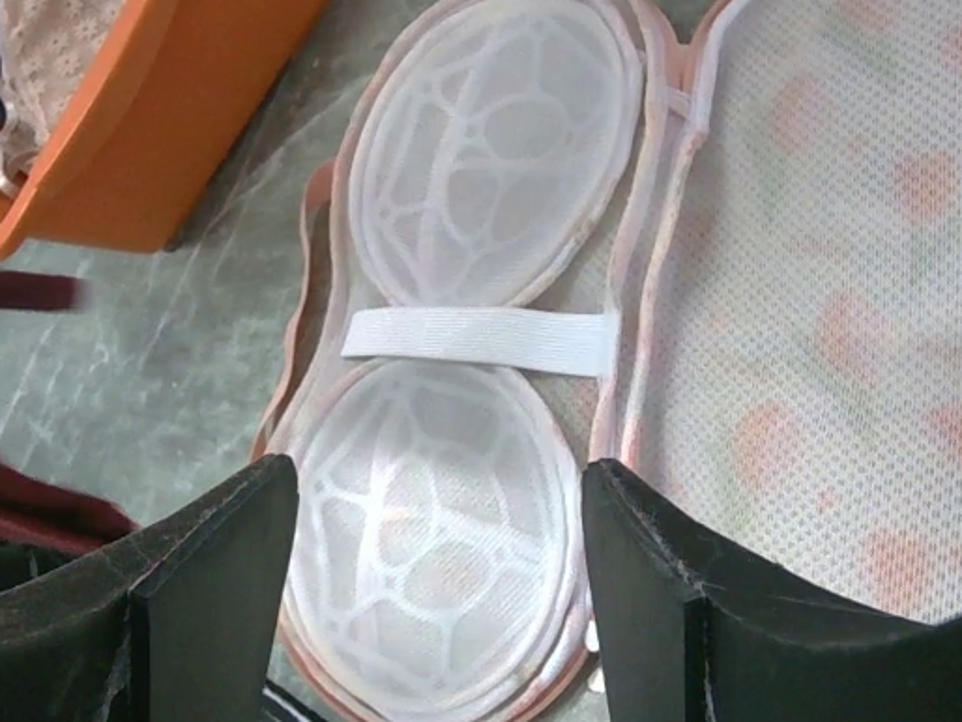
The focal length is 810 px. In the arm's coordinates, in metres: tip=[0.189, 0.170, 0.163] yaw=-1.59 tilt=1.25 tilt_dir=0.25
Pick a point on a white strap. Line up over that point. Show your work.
White strap: at (517, 337)
Going straight down, the gripper lands at: (750, 528)
Gap right in the picture: about -0.072 m
Gap up in the picture: about 0.073 m
Picture right, in the arm's axes = (cos(yaw), sin(yaw)) = (cos(-1.59), sin(-1.59)) = (-0.019, -1.000)
Picture up, in the arm's axes = (-sin(yaw), cos(yaw)) = (1.000, -0.019)
Move = gap right * picture right + gap up * picture up = -0.072 * (-0.019, -1.000) + 0.073 * (1.000, -0.019) = (0.074, 0.071) m
New position = tip + move = (0.189, 0.170) + (0.074, 0.071) = (0.263, 0.241) m
Distance to move = sqrt(0.074^2 + 0.071^2) = 0.103 m
Lined up before the move (within 0.02 m)? 0.103 >= 0.02, so no
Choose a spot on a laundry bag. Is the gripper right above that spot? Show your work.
Laundry bag: at (815, 260)
Going straight down, the gripper lands at: (750, 528)
Gap right in the picture: about 0.030 m
Gap up in the picture: about 0.086 m
Picture right, in the arm's axes = (cos(yaw), sin(yaw)) = (cos(-1.59), sin(-1.59)) = (-0.019, -1.000)
Picture up, in the arm's axes = (-sin(yaw), cos(yaw)) = (1.000, -0.019)
Move = gap right * picture right + gap up * picture up = 0.030 * (-0.019, -1.000) + 0.086 * (1.000, -0.019) = (0.085, -0.032) m
New position = tip + move = (0.189, 0.170) + (0.085, -0.032) = (0.274, 0.138) m
Distance to move = sqrt(0.085^2 + (-0.032)^2) = 0.091 m
Lined up (within 0.02 m)? 0.091 >= 0.02, so no
